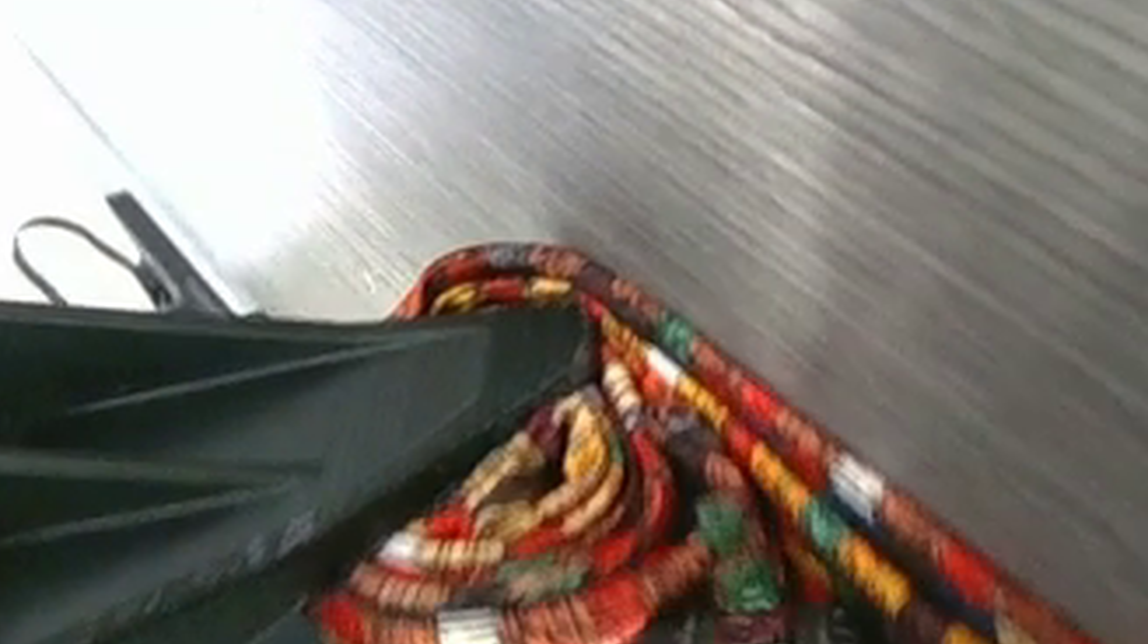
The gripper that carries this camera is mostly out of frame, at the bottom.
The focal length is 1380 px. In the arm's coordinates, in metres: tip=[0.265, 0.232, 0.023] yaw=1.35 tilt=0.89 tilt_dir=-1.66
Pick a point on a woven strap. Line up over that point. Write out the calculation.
Woven strap: at (617, 505)
Spot straight below the gripper: (834, 565)
Error right in the picture ≈ -0.015 m
Error up in the picture ≈ 0.012 m
Picture right, in the arm's axes = (cos(yaw), sin(yaw)) = (cos(1.35), sin(1.35)) = (0.219, 0.976)
Picture up, in the arm's axes = (-sin(yaw), cos(yaw)) = (-0.976, 0.219)
Move = error right · picture right + error up · picture up = -0.015 · (0.219, 0.976) + 0.012 · (-0.976, 0.219) = (-0.015, -0.012) m
Target = tip + move = (0.265, 0.232) + (-0.015, -0.012) = (0.250, 0.220) m
Length of the move = √((-0.015)² + (-0.012)²) = 0.019 m
Lined up before the move (within 0.02 m)? 0.019 < 0.02, so yes
